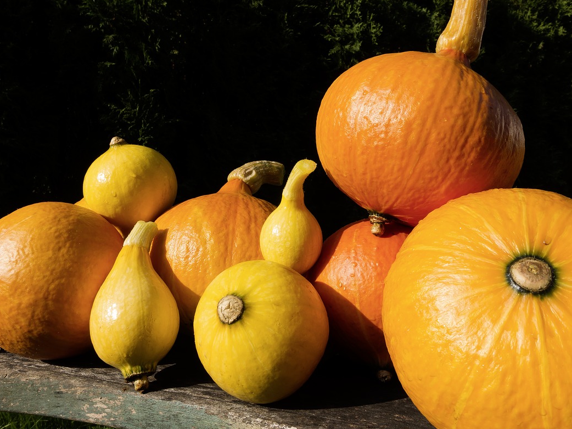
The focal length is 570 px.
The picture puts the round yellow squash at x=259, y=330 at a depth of 45.6 centimetres.
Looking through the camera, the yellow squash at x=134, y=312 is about 50.1 centimetres away.
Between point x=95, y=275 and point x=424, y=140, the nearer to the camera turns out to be point x=424, y=140.
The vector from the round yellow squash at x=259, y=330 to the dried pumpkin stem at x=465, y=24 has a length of 35.7 centimetres.
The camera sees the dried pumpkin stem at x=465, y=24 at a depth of 55.9 centimetres.
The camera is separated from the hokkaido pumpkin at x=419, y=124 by 48.8 centimetres.
